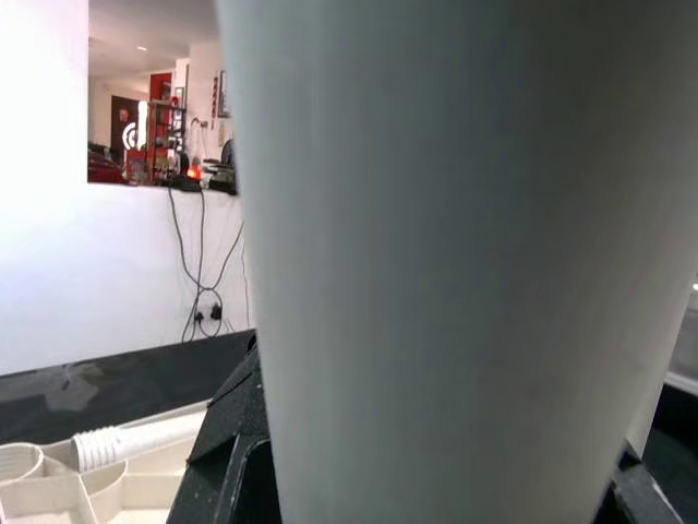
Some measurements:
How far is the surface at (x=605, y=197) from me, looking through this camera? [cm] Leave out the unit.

4.3

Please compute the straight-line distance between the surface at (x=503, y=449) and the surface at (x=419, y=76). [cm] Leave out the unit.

4.3

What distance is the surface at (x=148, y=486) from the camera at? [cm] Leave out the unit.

38.1

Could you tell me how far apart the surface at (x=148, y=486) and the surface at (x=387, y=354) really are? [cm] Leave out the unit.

42.1

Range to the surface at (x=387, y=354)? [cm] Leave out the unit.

4.9

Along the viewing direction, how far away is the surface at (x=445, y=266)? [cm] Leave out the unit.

4.5

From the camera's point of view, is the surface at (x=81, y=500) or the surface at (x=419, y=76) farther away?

surface at (x=81, y=500)

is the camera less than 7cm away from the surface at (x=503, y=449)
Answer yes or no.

yes

